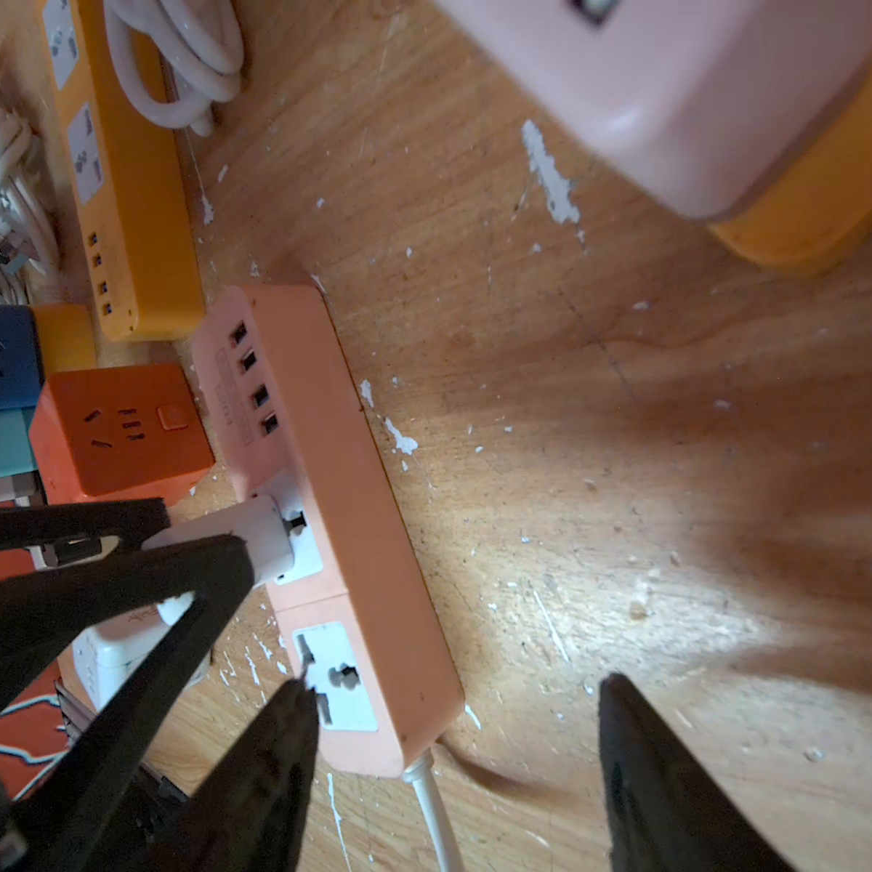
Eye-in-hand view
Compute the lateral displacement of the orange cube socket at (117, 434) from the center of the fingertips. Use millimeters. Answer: 162 mm left.
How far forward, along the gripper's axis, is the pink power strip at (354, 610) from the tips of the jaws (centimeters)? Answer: 5.0 cm.
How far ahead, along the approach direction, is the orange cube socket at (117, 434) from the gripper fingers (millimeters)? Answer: 142 mm.
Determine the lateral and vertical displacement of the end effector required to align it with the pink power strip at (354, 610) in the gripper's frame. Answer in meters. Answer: 0.032 m left and 0.029 m down.
